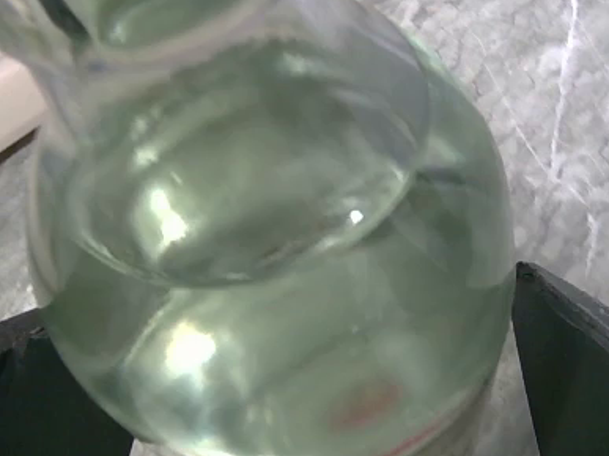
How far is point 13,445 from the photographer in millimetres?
91

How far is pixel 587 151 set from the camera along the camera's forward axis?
0.201 meters

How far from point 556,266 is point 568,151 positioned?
4.4cm

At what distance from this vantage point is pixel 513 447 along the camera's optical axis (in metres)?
0.163

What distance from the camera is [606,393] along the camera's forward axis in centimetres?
8.9

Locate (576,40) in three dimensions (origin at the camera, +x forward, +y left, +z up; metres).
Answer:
(0.226, -0.105, 0.073)

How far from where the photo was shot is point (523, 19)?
0.775 ft

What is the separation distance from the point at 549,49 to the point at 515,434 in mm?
144

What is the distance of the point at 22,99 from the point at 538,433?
0.215m

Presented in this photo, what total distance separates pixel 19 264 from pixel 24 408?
0.479ft

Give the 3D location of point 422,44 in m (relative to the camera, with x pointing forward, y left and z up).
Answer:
(0.238, -0.047, 0.073)

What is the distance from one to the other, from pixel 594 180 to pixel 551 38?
0.067 meters

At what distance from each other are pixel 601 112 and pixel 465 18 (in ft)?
0.228

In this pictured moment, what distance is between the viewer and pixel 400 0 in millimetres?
254

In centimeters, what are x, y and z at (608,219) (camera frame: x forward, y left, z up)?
(18.8, -9.7, 0.3)

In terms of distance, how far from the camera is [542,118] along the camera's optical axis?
0.211 m

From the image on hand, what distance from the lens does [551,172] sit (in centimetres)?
20.1

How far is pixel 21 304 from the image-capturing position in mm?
217
